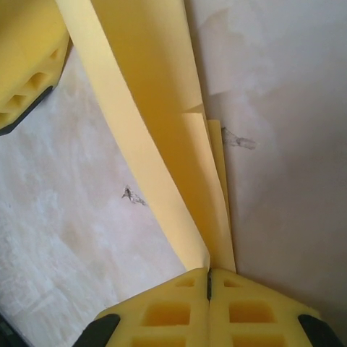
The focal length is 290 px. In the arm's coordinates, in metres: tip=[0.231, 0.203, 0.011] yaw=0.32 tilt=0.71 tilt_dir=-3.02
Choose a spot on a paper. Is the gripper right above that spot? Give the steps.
Paper: at (166, 108)
Where the gripper would land: (215, 279)
Offset right in the picture ≈ -0.011 m
Offset up in the picture ≈ 0.056 m
Picture right, in the arm's axes = (cos(yaw), sin(yaw)) = (cos(0.32), sin(0.32)) = (0.949, 0.315)
Picture up, in the arm's axes = (-sin(yaw), cos(yaw)) = (-0.315, 0.949)
Move = offset right * picture right + offset up * picture up = -0.011 * (0.949, 0.315) + 0.056 * (-0.315, 0.949) = (-0.028, 0.050) m
Goal = tip + move = (0.231, 0.203) + (-0.028, 0.050) = (0.203, 0.253) m
Length of the move = sqrt((-0.028)^2 + 0.050^2) = 0.057 m
Lined up (within 0.02 m)? 0.057 >= 0.02, so no
